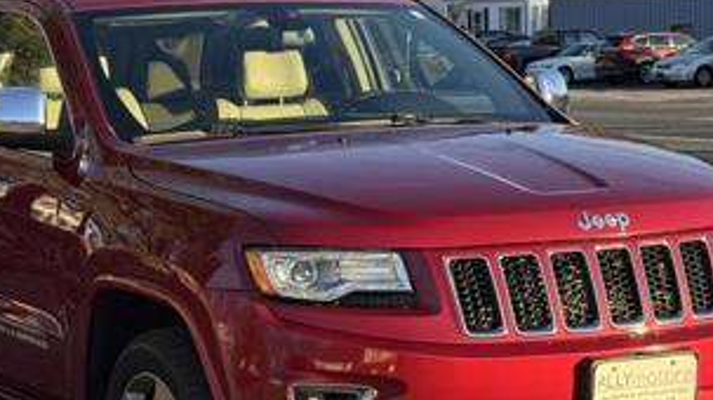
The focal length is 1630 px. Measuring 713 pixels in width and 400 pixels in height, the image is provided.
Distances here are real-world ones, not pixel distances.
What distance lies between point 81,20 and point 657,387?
2.43 meters

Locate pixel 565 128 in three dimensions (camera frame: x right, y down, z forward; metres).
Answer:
(0.71, -0.24, 5.59)

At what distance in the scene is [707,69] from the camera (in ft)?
152

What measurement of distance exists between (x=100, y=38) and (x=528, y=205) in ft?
6.19

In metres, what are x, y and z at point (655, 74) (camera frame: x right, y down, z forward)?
(8.61, -3.62, 47.94)

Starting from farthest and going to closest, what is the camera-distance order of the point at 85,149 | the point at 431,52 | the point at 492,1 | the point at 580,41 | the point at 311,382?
the point at 492,1, the point at 580,41, the point at 431,52, the point at 85,149, the point at 311,382

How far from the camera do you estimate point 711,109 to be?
113 feet

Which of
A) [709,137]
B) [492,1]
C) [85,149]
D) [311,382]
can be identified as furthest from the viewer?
[492,1]

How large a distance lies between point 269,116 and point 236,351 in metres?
1.36

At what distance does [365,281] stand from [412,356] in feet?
0.78

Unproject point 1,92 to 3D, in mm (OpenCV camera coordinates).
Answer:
(-1136, -343, 5188)

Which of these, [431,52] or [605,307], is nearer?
[605,307]

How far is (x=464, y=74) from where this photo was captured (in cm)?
603

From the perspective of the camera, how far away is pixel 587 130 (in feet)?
18.5

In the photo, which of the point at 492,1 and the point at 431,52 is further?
the point at 492,1

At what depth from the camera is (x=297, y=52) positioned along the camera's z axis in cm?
569

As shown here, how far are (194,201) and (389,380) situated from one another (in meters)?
0.82

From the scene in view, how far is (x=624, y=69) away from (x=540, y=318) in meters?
47.2

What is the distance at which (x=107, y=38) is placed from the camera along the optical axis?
18.2 ft

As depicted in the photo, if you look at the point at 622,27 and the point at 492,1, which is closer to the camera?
the point at 622,27

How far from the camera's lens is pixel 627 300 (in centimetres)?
434

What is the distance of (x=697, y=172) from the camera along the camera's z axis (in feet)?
15.9

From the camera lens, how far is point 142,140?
5098 mm
